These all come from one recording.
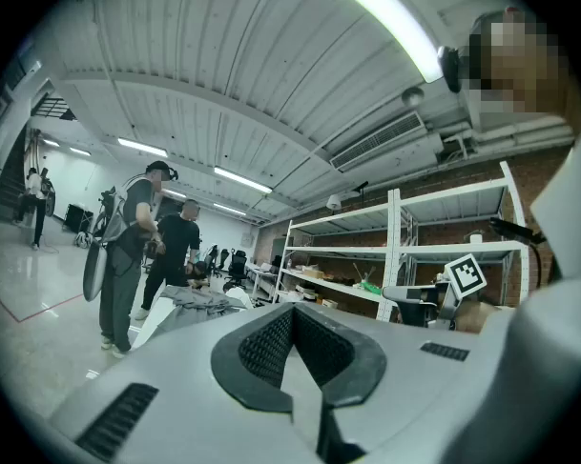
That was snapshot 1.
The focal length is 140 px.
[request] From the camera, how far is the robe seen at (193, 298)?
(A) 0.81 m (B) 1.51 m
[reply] A
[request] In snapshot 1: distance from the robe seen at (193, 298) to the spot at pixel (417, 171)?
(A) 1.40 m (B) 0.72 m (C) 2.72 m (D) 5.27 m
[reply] C
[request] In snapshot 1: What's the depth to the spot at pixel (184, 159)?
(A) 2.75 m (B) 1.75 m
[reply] A
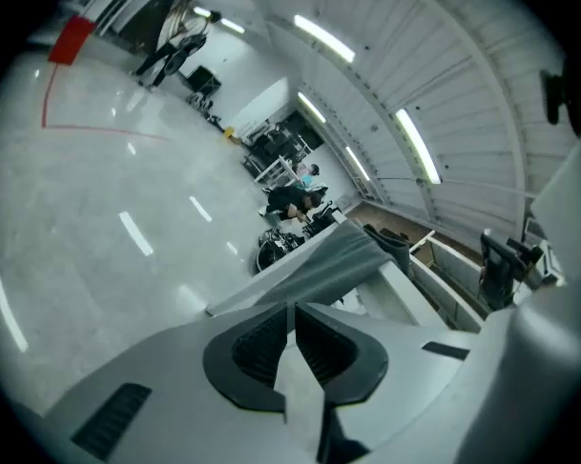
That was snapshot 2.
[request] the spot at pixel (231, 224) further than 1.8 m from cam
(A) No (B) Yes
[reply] A
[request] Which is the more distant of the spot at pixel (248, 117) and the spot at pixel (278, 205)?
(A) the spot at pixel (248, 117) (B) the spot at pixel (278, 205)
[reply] A
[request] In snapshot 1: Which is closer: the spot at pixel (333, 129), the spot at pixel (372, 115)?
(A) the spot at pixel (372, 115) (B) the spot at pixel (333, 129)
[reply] A
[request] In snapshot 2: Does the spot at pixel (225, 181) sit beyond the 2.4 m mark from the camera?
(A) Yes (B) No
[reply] B
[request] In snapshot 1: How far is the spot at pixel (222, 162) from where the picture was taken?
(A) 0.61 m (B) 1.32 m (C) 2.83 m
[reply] C
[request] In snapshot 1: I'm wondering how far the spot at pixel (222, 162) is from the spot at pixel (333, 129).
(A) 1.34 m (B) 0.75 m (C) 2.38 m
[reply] C
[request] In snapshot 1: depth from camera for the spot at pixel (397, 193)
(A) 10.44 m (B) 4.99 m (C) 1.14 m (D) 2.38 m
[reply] C
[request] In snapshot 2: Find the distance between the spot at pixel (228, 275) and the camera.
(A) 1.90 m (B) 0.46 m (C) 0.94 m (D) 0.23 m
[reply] C
